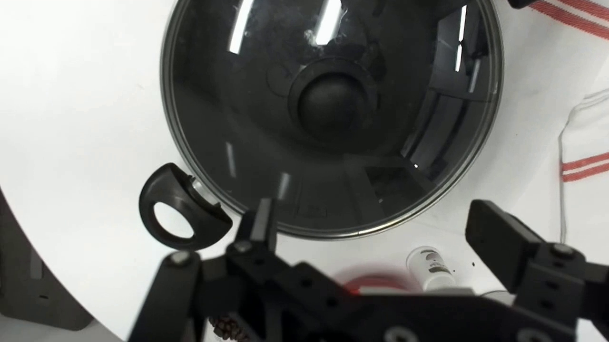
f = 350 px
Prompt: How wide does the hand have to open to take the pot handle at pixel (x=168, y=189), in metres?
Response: 0.052 meters

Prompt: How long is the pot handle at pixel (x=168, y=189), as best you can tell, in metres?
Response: 0.079 meters

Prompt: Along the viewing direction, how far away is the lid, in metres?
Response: 0.358 meters

